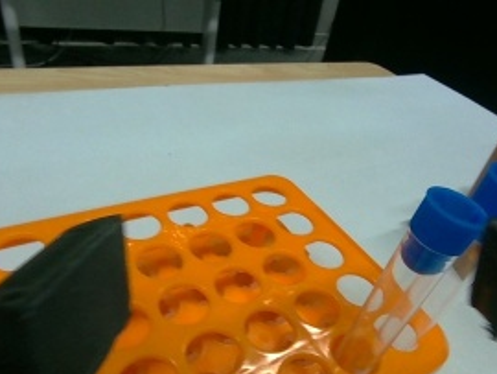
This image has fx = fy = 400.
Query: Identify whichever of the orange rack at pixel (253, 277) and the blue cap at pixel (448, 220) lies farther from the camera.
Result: The orange rack.
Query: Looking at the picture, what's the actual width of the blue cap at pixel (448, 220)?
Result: 14mm.
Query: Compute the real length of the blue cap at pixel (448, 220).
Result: 22mm.
